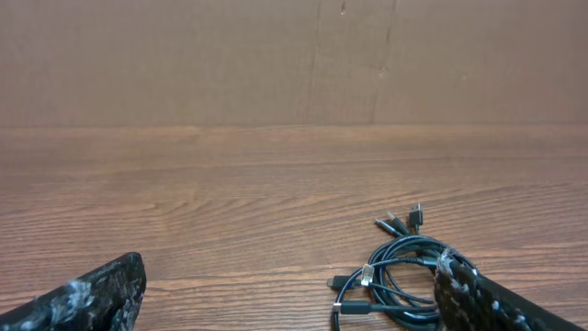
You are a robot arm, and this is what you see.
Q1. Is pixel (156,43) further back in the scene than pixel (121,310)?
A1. Yes

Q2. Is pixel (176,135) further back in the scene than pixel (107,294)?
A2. Yes

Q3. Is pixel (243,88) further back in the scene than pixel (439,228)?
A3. Yes

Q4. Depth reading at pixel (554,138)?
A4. Roughly 65.4 cm.

